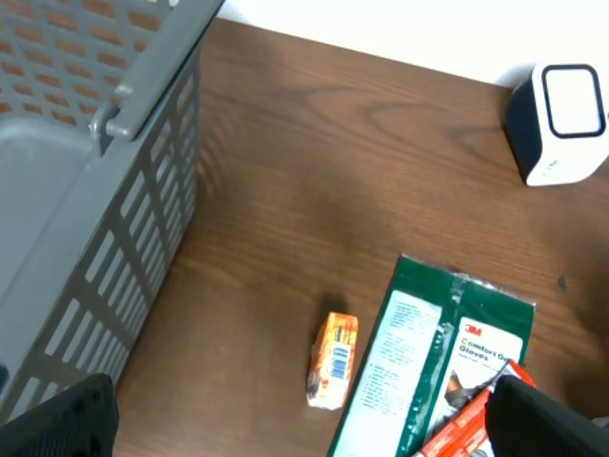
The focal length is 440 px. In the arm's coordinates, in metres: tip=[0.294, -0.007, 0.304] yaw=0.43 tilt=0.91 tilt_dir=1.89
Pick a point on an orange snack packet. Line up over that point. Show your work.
Orange snack packet: pixel (332, 350)
Spot straight below the gripper: (244, 437)
Error right in the picture ≈ 0.067 m
Error up in the picture ≈ 0.066 m
Picture right, in the arm's axes = (cos(yaw), sin(yaw)) = (cos(0.43), sin(0.43)) = (0.909, 0.417)
Picture up, in the arm's axes = (-sin(yaw), cos(yaw)) = (-0.417, 0.909)
Move = error right · picture right + error up · picture up = 0.067 · (0.909, 0.417) + 0.066 · (-0.417, 0.909) = (0.033, 0.088) m
Target = tip + move = (0.294, -0.007) + (0.033, 0.088) = (0.327, 0.081) m
Distance to move = √(0.033² + 0.088²) = 0.094 m
Lined up already (within 0.02 m)? 0.094 ≥ 0.02, so no
